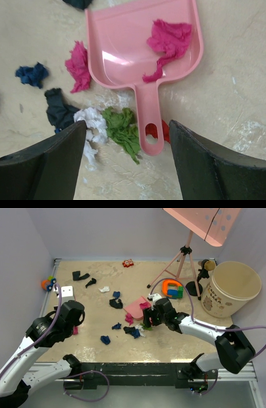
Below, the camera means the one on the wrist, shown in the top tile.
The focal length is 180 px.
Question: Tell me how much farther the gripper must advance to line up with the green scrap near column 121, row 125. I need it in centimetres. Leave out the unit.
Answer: 5.3

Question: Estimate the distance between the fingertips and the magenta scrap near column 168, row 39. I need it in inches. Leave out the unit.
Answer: 5.5

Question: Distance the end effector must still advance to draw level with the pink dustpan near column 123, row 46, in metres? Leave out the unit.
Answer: 0.143

